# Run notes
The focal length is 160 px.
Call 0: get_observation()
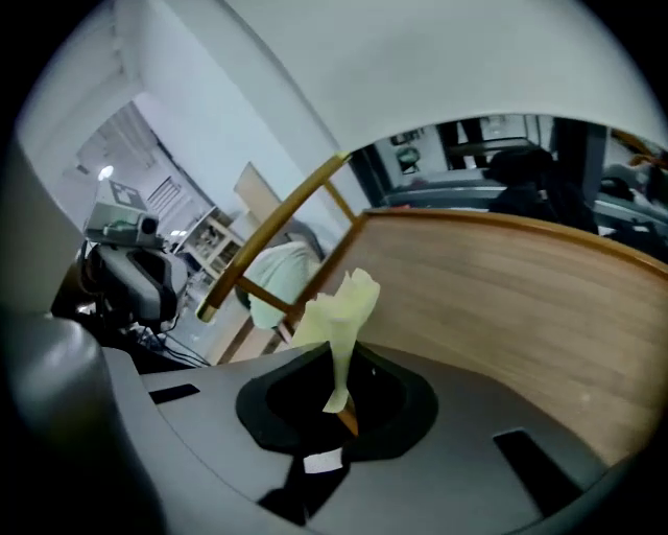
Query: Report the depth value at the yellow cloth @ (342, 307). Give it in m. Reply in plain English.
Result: The yellow cloth @ (342, 307) sits about 0.113 m away.
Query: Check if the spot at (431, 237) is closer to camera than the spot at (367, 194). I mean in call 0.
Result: Yes
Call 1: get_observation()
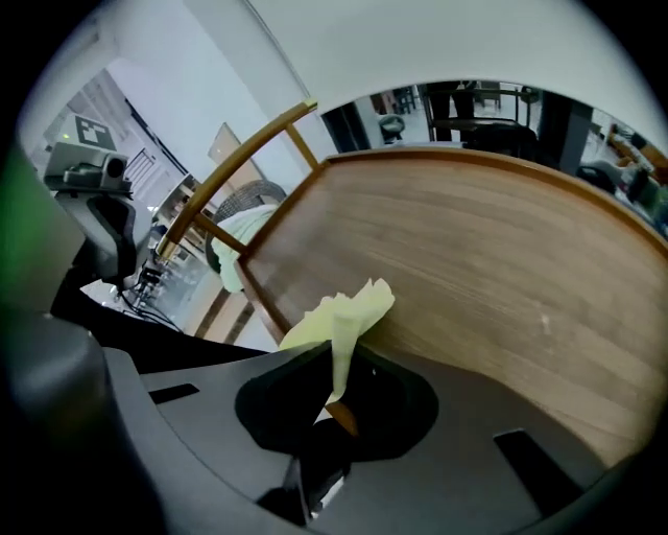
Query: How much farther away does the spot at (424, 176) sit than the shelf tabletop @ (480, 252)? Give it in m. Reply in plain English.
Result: 0.066 m farther.
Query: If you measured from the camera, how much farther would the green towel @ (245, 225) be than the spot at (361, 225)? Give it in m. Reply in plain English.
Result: My estimate is 0.498 m.
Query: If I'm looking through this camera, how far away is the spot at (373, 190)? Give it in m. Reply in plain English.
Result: About 0.196 m.
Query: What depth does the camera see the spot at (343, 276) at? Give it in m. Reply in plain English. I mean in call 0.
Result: Close to 0.263 m.
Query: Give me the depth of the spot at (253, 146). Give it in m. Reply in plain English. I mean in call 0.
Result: Approximately 0.540 m.
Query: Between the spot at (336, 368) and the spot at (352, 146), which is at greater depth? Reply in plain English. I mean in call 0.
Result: Looks like the spot at (352, 146).
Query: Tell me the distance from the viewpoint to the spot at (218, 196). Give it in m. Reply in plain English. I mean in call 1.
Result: Somewhere near 1.227 m.
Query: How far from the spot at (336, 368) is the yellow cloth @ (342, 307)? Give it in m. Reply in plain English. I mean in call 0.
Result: My estimate is 0.043 m.
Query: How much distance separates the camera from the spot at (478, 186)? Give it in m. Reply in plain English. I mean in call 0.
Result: I'd say 0.497 m.
